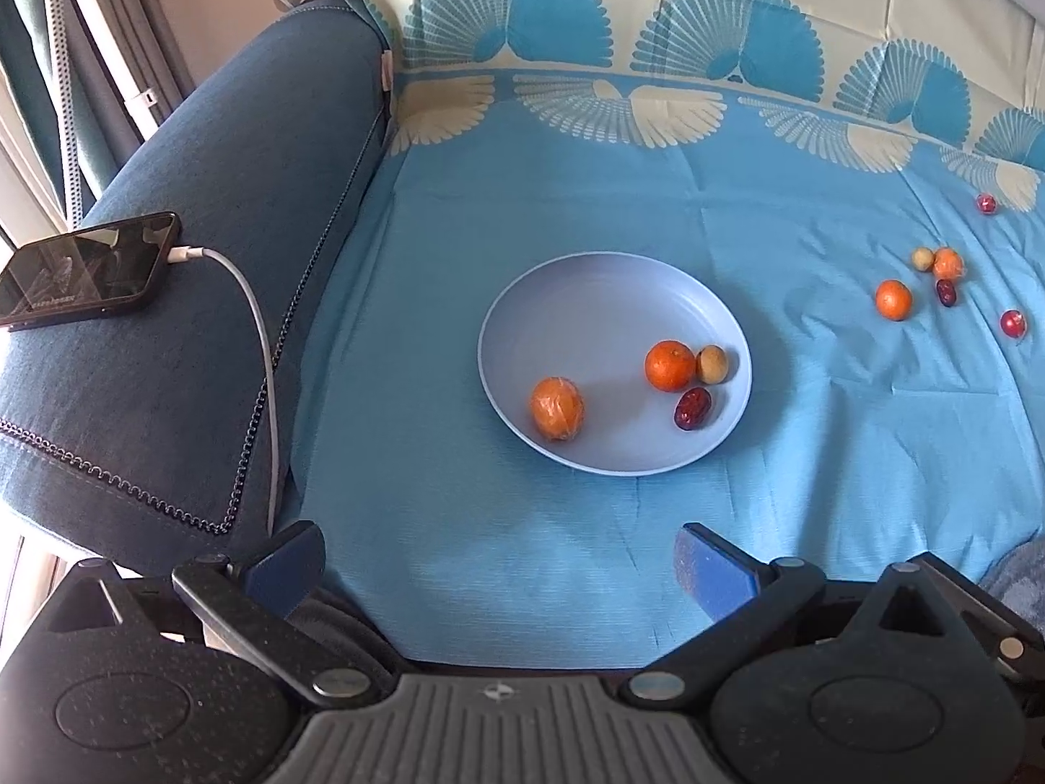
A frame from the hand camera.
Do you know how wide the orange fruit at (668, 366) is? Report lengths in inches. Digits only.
1.4
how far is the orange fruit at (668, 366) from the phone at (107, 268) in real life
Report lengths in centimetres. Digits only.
37.3
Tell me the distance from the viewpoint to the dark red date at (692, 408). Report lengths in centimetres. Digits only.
34.7
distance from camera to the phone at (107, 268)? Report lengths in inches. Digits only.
10.1
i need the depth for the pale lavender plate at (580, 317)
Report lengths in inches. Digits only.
16.0
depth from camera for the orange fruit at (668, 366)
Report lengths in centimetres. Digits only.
35.6
